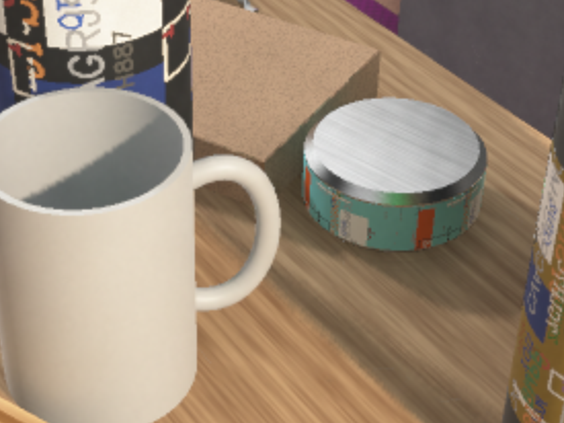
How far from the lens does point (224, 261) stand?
0.61m

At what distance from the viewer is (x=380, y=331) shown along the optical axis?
57.6 cm

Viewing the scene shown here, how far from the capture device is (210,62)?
69.0 centimetres

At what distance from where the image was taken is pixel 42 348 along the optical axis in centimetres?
49.8

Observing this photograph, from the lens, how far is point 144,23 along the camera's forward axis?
51.5cm

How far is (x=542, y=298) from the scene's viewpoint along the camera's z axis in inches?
17.64

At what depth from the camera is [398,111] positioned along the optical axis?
64.7cm

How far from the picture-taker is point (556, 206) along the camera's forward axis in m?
0.43

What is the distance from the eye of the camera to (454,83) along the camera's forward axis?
0.73m
